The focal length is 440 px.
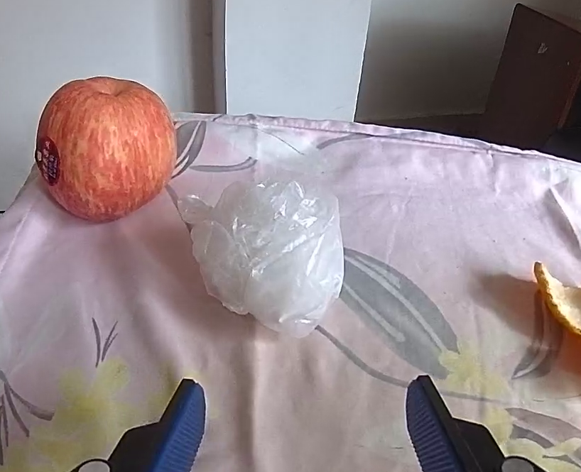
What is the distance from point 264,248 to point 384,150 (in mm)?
153

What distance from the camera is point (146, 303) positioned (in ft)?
0.639

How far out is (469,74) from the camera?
48.35 inches

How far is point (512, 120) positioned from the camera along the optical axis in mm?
783

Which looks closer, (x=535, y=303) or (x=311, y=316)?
(x=311, y=316)

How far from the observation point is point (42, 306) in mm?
188

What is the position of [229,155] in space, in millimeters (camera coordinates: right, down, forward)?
(-39, -52, 281)

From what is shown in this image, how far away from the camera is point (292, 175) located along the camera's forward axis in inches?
10.86

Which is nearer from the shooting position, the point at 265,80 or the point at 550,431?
the point at 550,431

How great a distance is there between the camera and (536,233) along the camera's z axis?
251 mm

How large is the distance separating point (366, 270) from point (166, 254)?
102 mm

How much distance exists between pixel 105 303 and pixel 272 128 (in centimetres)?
16.0

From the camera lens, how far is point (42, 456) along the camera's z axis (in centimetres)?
13.4

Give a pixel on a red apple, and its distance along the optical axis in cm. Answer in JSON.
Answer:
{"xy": [106, 157], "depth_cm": 20.3}

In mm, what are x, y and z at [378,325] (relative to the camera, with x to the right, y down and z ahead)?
(40, 41, 194)

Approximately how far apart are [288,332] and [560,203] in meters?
0.223

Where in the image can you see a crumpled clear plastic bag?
[273,257]

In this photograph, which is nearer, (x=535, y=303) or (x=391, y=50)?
(x=535, y=303)

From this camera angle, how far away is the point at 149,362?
17.2cm
